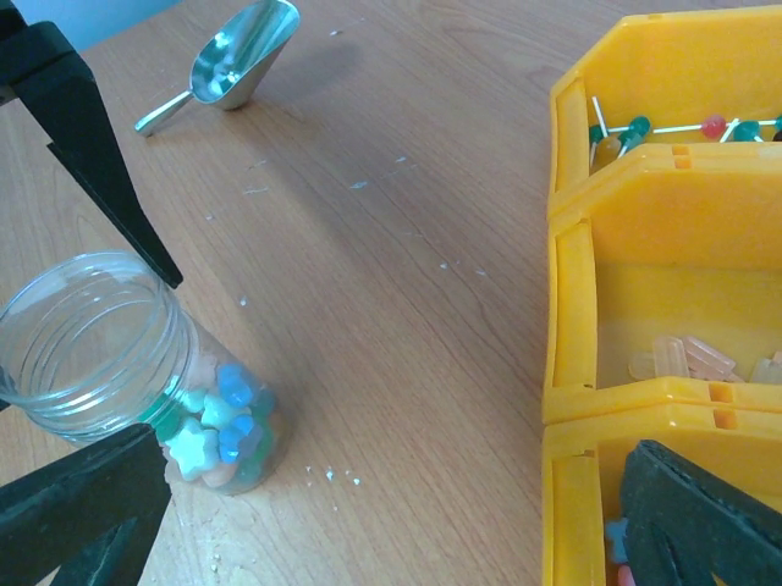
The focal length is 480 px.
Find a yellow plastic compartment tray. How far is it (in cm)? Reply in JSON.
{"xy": [731, 442], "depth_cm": 16.6}
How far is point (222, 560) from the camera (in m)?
0.24
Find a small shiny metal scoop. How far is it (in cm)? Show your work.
Position in the image: (229, 67)
Opposite edges: (199, 54), (248, 98)
Span in the image = sqrt((248 - 199)^2 + (98 - 54)^2) = 66 px
Actual span ≈ 6.0 cm
Depth = focal length * actual span / span in the image = 480 * 6.0 / 66 = 43.6 cm
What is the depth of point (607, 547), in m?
0.20
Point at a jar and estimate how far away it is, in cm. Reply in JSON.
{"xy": [104, 354], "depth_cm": 16.9}
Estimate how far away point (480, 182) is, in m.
0.34
